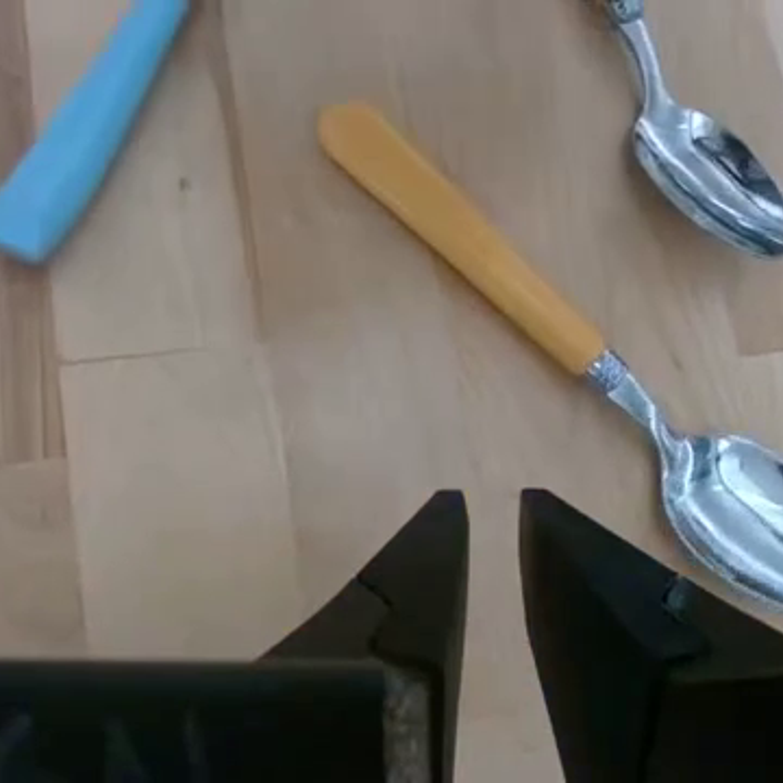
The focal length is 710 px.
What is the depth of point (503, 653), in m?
0.173
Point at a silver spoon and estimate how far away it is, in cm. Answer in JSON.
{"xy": [757, 525], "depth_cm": 18.0}
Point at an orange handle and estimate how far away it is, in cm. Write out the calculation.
Pixel: (362, 140)
Edge pixels: (328, 109), (591, 363)
Size in the image = √((591 - 328)² + (363 - 109)²) = 366 px
Real size ≈ 9.5 cm
Depth = focal length × real size / size in the image = 710 × 9.5 / 366 = 18.4 cm
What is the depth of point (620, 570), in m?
0.076
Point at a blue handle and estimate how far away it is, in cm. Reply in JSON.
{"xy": [33, 209], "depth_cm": 15.2}
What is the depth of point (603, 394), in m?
0.195
